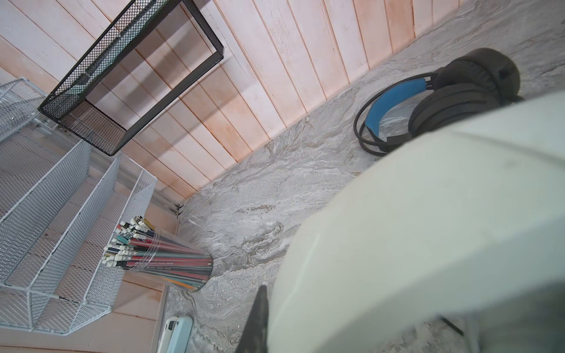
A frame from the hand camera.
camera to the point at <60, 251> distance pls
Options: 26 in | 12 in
12 in
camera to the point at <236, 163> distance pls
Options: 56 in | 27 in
27 in
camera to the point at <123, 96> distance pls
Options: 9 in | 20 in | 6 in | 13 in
20 in
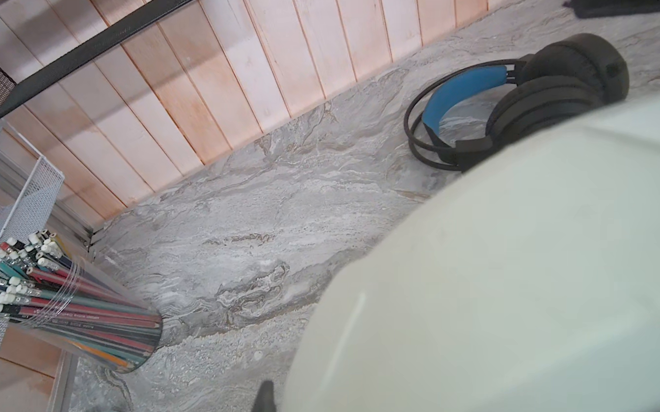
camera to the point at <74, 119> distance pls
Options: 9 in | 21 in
21 in
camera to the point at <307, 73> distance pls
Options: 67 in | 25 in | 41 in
25 in
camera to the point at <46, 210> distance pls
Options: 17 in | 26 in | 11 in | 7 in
17 in
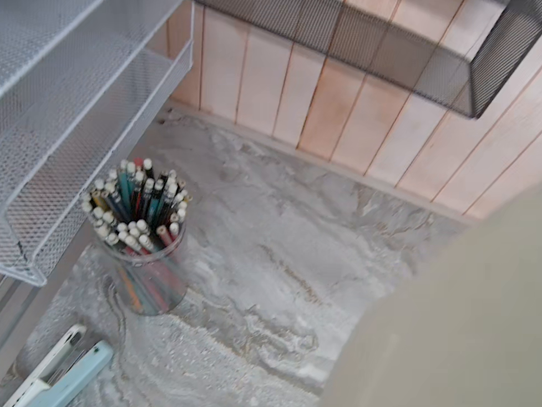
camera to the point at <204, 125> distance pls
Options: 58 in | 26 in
26 in
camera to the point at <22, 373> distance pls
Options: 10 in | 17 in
17 in
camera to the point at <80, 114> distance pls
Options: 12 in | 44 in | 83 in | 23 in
12 in
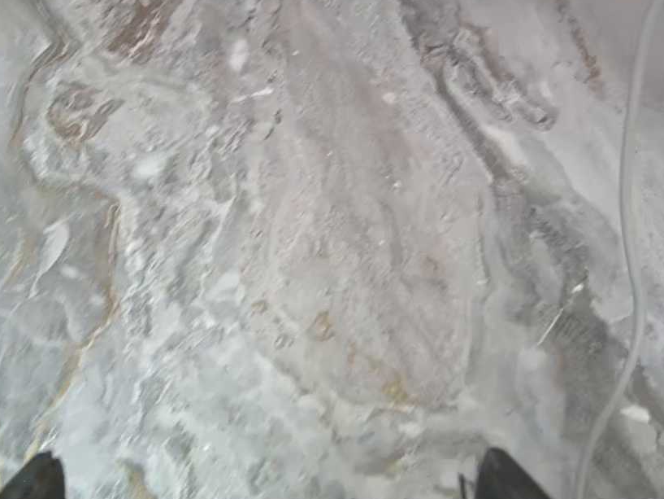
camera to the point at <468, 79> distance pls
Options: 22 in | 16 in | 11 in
16 in
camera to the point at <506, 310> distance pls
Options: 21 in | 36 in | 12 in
12 in
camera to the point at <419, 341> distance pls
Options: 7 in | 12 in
12 in
